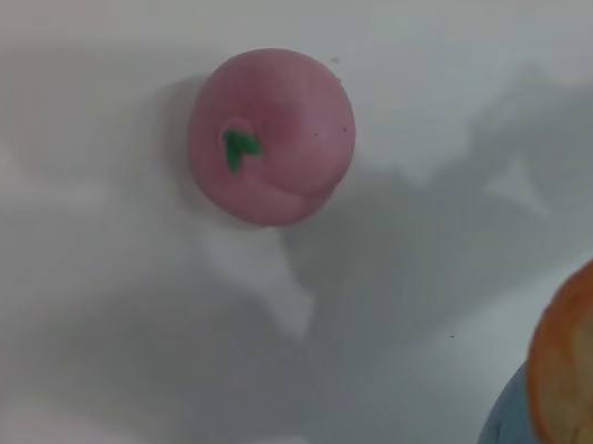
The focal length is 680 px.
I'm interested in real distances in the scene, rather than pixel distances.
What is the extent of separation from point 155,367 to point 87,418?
0.028 meters

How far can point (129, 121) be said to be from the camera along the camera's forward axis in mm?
268

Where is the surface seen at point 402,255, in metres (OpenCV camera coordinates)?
(0.044, 0.014, 0.283)

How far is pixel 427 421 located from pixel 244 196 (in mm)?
115

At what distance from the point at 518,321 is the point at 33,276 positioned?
0.193 metres

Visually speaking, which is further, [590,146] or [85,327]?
[590,146]

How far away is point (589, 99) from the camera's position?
12.78 inches

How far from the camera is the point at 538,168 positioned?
309mm

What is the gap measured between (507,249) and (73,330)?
7.05 inches

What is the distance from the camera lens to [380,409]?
0.873 feet

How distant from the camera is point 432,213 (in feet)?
0.955

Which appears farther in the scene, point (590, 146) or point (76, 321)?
point (590, 146)

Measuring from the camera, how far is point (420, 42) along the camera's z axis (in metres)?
0.310

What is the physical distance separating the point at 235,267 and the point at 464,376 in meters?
0.102

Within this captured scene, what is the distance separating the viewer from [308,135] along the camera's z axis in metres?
0.232

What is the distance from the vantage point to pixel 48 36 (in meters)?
0.268

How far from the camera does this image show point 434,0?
0.316 m

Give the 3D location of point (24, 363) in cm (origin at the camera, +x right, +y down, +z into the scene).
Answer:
(-9.4, 4.9, 23.9)

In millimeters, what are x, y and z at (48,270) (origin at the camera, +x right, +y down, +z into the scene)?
(-89, 18, 248)

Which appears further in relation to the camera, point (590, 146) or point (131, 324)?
point (590, 146)

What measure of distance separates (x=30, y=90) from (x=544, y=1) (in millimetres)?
237
